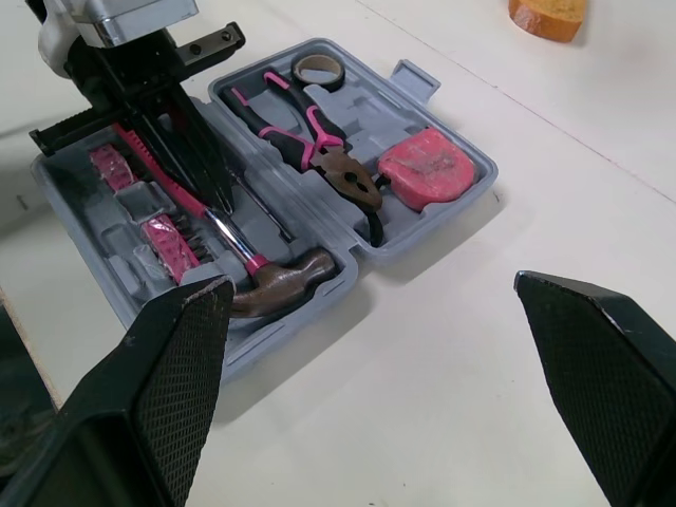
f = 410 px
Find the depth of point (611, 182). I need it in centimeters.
30.1 cm
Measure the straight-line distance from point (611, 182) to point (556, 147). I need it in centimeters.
4.7 cm
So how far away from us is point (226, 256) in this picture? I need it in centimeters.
23.9 cm
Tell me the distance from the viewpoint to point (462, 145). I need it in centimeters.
28.9 cm
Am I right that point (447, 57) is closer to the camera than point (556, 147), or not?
Nope
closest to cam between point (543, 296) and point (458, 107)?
Point (543, 296)
